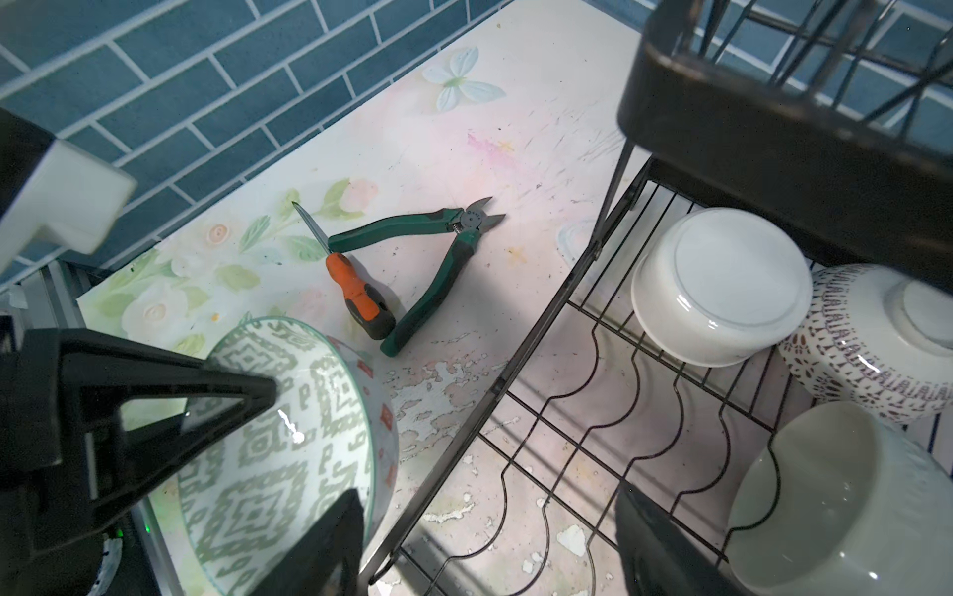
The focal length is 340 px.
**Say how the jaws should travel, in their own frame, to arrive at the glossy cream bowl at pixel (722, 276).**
right: 0.165 metres / up: 0.005 metres / forward: 0.152 metres

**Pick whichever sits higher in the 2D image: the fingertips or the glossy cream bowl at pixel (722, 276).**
the glossy cream bowl at pixel (722, 276)

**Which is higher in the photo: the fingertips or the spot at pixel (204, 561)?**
the fingertips

